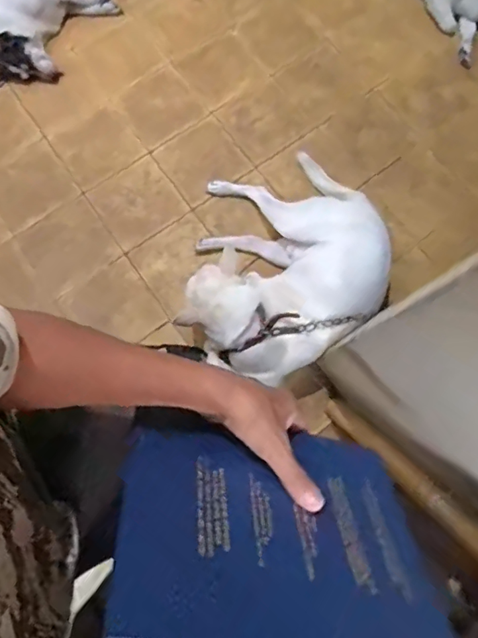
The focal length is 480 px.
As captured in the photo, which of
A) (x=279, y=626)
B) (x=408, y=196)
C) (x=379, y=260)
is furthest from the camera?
(x=408, y=196)

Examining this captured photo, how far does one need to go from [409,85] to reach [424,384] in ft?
2.95

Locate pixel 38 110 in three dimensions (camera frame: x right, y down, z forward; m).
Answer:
(-0.547, -0.572, 1.250)

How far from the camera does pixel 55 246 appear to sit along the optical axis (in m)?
1.22

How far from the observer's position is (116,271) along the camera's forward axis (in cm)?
119.8

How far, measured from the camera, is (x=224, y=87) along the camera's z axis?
126.5 centimetres

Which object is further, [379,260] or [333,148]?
[333,148]

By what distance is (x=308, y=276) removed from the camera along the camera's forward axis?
102.8 cm

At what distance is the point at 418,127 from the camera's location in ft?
3.95

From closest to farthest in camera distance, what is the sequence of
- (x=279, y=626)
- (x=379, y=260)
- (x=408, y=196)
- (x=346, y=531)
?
(x=279, y=626) < (x=346, y=531) < (x=379, y=260) < (x=408, y=196)

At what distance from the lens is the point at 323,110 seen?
1.25 metres

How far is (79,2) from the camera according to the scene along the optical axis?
127.1 centimetres

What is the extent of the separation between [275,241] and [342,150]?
33.7 centimetres

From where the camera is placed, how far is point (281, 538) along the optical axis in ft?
1.42

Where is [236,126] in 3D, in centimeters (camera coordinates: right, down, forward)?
(-0.6, -52.7, 125.1)

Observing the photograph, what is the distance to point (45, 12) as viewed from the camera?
125.7 centimetres

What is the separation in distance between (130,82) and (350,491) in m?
1.19

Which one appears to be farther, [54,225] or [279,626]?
[54,225]

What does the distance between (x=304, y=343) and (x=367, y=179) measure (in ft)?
1.69

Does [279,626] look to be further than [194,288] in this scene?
No

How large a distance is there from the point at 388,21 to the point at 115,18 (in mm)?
784

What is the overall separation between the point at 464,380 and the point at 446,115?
81.8cm

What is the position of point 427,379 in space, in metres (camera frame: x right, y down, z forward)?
(0.291, 0.089, 0.751)
